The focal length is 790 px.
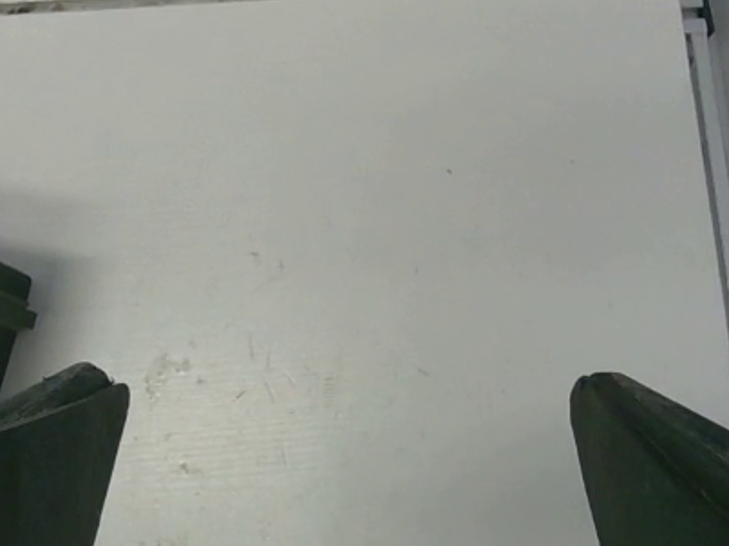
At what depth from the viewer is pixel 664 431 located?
0.11m

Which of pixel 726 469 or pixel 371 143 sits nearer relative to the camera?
pixel 726 469

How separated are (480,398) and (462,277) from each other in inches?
2.81

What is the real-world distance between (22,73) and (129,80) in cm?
6.9

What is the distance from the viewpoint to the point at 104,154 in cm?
48.1

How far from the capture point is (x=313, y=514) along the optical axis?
17.22 inches

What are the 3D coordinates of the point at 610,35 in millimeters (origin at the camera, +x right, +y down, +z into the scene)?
(155, -150, 497)

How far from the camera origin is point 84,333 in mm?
459

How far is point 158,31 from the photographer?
0.50 m

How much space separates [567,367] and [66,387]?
14.53 inches

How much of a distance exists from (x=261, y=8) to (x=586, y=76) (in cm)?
21.0

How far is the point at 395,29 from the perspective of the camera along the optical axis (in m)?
0.50

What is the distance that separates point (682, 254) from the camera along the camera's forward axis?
46.8 cm

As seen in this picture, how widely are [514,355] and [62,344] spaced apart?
264 mm

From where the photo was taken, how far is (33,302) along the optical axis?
46.2 cm

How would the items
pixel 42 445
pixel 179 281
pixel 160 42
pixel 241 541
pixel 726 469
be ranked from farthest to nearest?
pixel 160 42, pixel 179 281, pixel 241 541, pixel 42 445, pixel 726 469

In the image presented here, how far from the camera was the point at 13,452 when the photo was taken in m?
0.10

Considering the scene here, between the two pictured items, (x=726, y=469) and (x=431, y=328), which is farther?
(x=431, y=328)

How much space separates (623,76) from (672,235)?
0.10 m

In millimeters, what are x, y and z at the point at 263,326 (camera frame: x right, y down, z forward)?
(-59, 31, 459)

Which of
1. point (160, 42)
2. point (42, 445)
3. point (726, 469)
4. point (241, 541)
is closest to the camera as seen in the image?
point (726, 469)

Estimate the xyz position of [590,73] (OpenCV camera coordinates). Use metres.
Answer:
(0.141, -0.125, 0.492)

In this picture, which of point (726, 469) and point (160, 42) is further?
point (160, 42)
